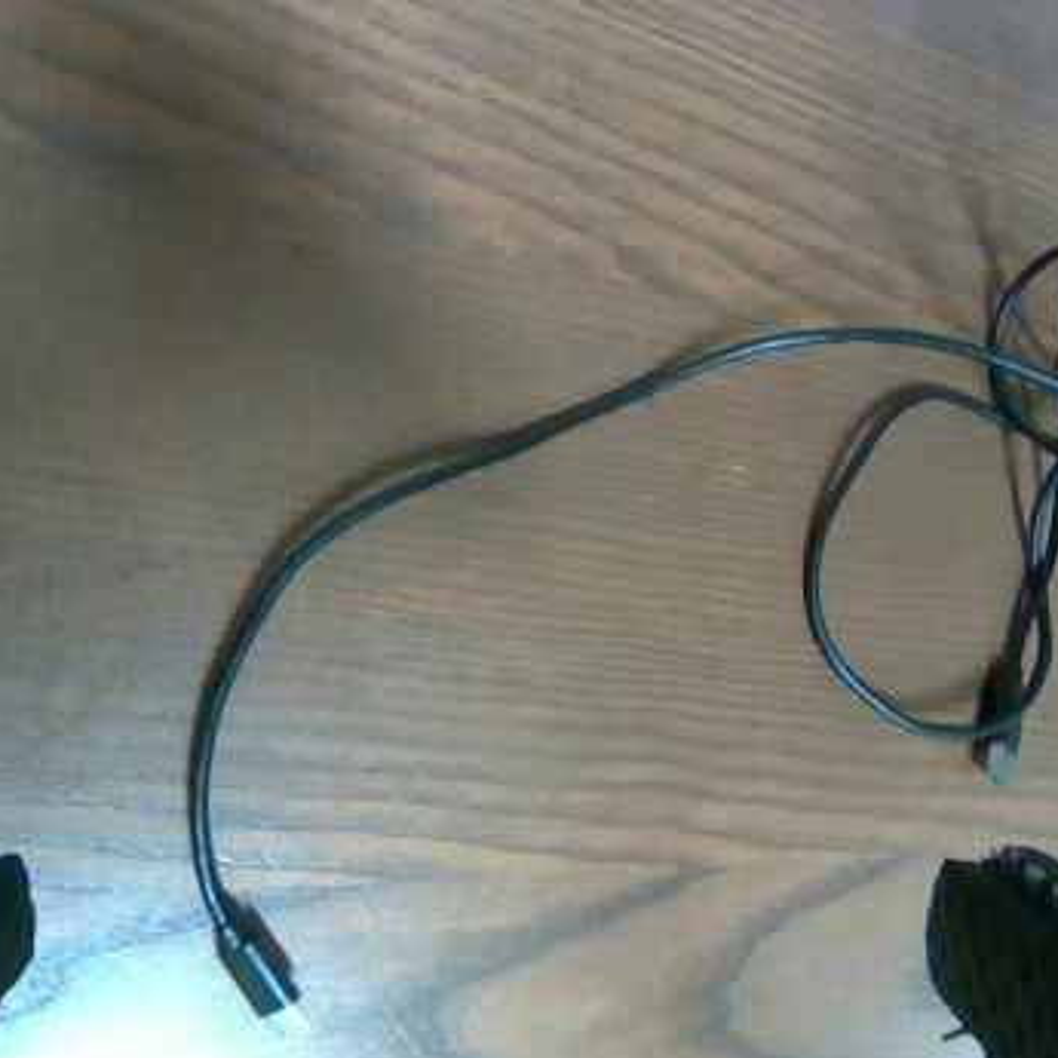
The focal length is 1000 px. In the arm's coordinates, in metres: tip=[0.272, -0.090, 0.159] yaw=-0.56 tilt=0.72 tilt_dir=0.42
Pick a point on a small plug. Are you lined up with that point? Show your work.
Small plug: pixel (253, 955)
Going straight down, the gripper lands at: (180, 766)
Error right in the image ≈ 0.019 m
Error up in the image ≈ -0.046 m
Image right, in the arm's axes = (cos(yaw), sin(yaw)) = (cos(-0.56), sin(-0.56)) = (0.847, -0.531)
Image up, in the arm's axes = (-sin(yaw), cos(yaw)) = (0.531, 0.847)
Move = error right × image right + error up × image up = 0.019 × (0.847, -0.531) + (-0.046) × (0.531, 0.847) = (-0.008, -0.049) m
New position = tip + move = (0.272, -0.090) + (-0.008, -0.049) = (0.264, -0.139) m
Distance to move = √((-0.008)² + (-0.049)²) = 0.050 m
Lined up (within 0.02 m)? 0.050 ≥ 0.02, so no
